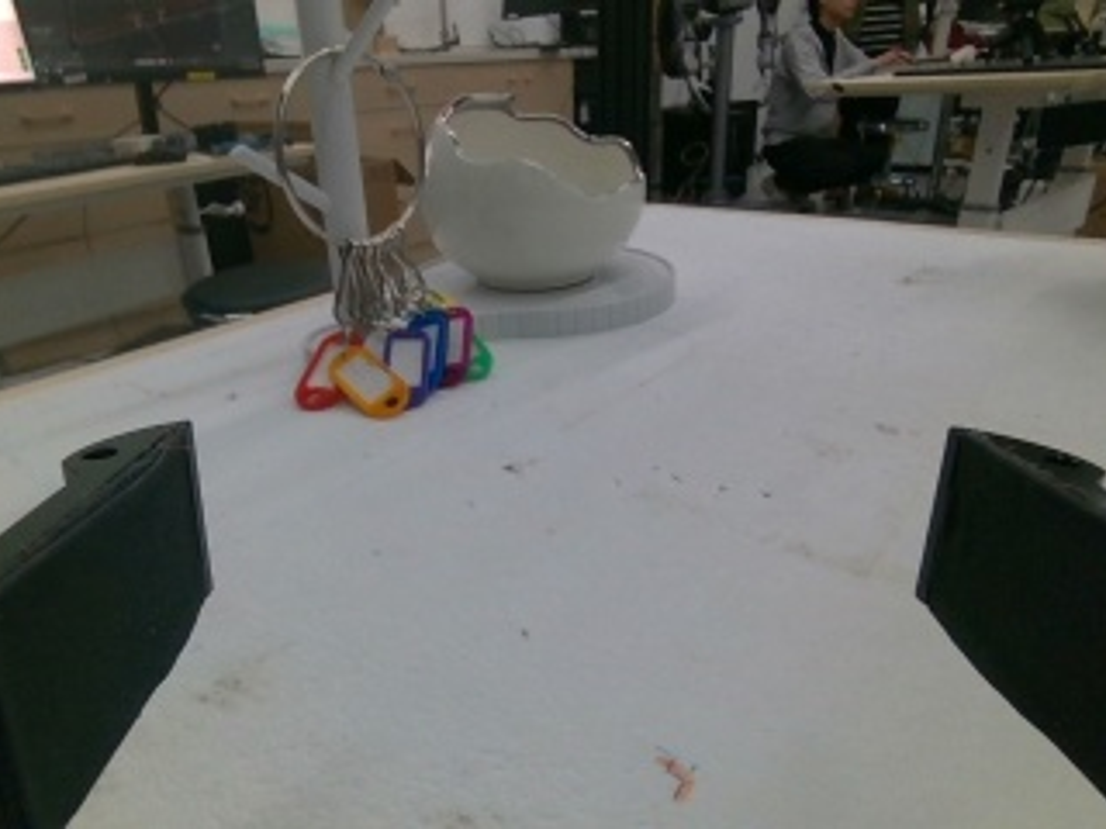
What's the grasp width for the white egg-shaped bowl? Use centimeters. Tell me briefly. I'd estimate 11.7 centimetres.
